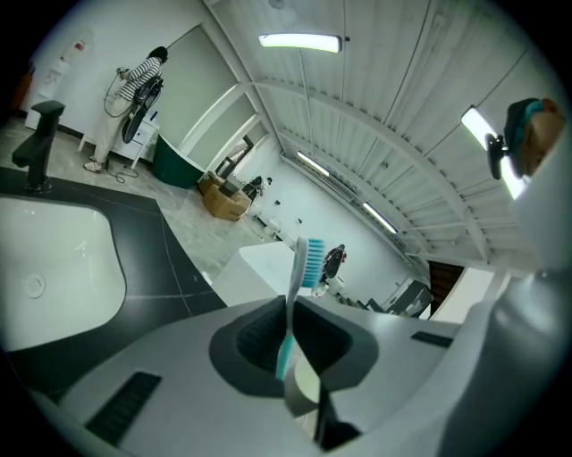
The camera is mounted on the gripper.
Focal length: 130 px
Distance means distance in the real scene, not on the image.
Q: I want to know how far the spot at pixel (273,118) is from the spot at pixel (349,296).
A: 6.16m
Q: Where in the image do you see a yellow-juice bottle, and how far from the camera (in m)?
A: not in this picture
